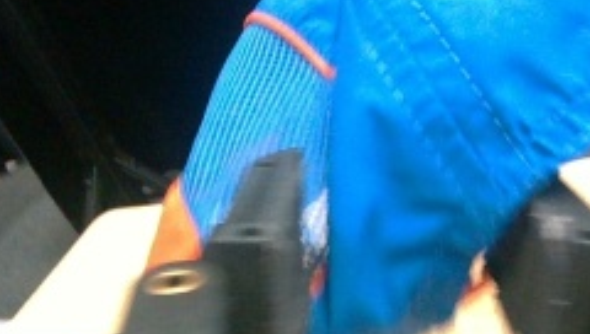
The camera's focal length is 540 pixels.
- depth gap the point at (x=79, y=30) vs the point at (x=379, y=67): 53.2 inches.
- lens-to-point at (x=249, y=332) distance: 3.2 inches.
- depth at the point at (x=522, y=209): 3.3 inches.
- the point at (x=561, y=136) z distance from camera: 3.1 inches.
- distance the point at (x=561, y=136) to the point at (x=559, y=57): 0.5 inches.
